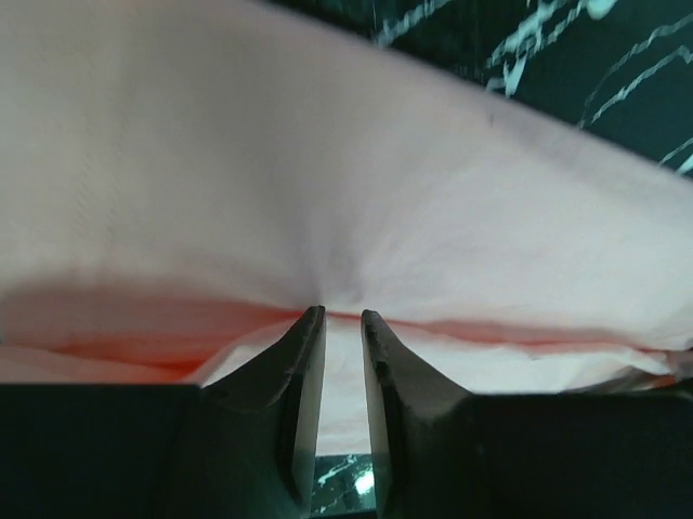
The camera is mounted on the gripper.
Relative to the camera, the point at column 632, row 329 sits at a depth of 0.262 m.
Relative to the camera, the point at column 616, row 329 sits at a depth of 0.253 m.
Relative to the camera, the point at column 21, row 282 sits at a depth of 0.118 m.
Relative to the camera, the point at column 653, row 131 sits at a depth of 0.147 m.
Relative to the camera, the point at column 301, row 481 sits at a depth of 0.092 m.
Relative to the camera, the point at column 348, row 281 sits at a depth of 0.154 m.
